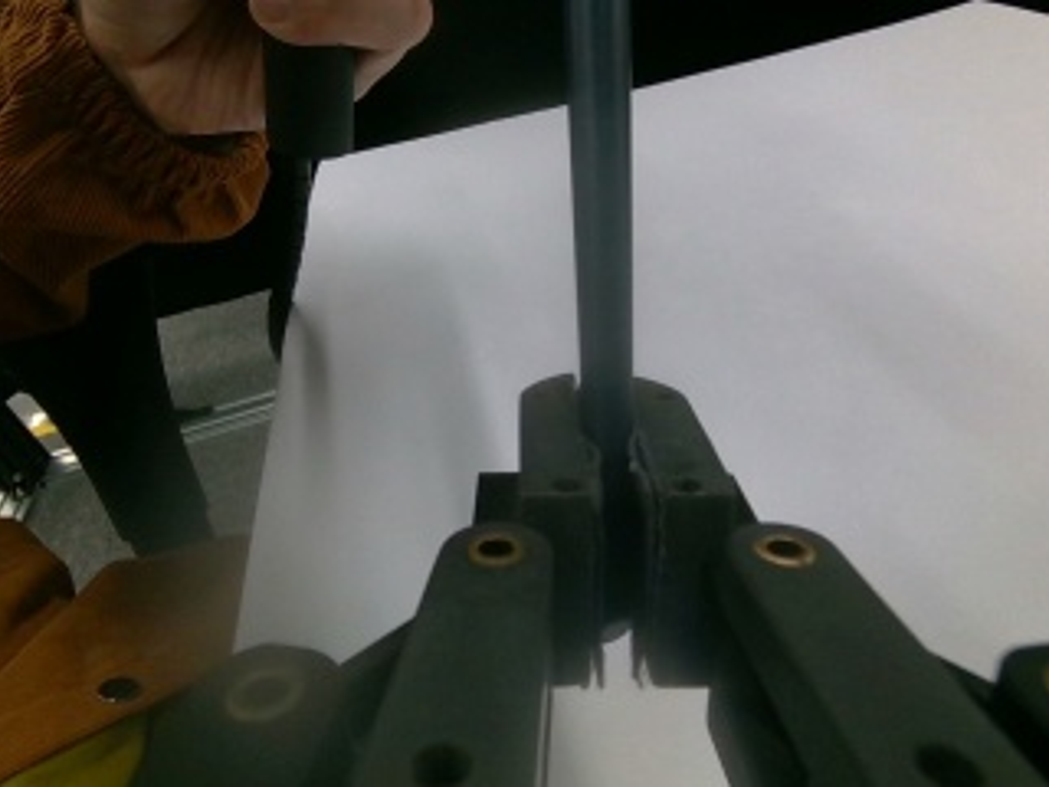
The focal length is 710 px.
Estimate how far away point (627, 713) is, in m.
0.18
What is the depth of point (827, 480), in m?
0.22
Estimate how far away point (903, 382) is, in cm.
24.4
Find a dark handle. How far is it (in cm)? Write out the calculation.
Pixel: (309, 73)
Opposite edges: (308, 47), (308, 155)
Size in the image = 155 − 47 = 108 px
Real size ≈ 2.7 cm
Depth = focal length × real size / size in the image = 710 × 2.7 / 108 = 17.8 cm
